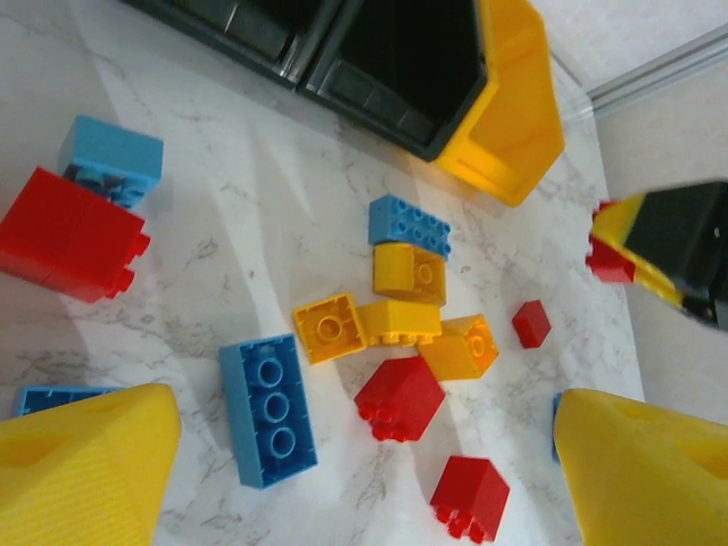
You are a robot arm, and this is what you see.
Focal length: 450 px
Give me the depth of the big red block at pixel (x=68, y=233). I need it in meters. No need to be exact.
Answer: About 0.15 meters from the camera.
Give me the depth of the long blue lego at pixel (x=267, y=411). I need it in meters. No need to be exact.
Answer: About 0.21 meters from the camera.
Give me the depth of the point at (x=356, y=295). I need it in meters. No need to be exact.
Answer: About 0.28 meters from the camera.
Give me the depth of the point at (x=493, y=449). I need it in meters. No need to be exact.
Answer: About 0.35 meters from the camera.
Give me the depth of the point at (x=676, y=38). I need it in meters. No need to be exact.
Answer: About 0.67 meters from the camera.
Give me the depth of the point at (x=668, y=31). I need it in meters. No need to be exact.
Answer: About 0.66 meters from the camera.
